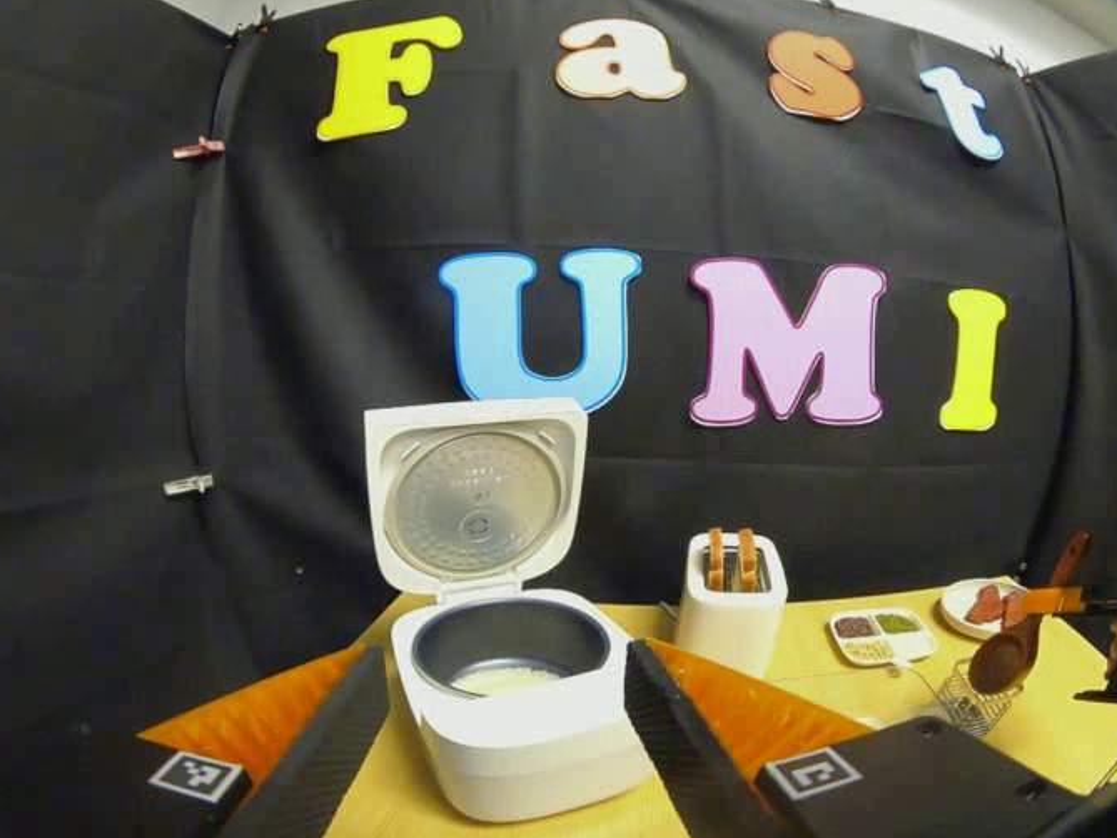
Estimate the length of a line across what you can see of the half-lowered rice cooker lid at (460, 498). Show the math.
Actual span ~ 23.8 cm
Edges: (370, 502), (579, 493)
Span in pixels = sqrt((579 - 370)**2 + (502 - 493)**2) = 209 px
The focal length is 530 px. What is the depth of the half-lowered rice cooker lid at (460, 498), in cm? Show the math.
Depth = focal length * actual span / span in pixels = 530 * 23.8 / 209 = 60.4 cm
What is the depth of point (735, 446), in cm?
80.4
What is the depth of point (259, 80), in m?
0.846
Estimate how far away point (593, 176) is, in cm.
79.4
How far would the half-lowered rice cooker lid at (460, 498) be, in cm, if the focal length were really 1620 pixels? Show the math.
Depth = focal length * actual span / span in pixels = 1620 * 23.8 / 209 = 184.5 cm
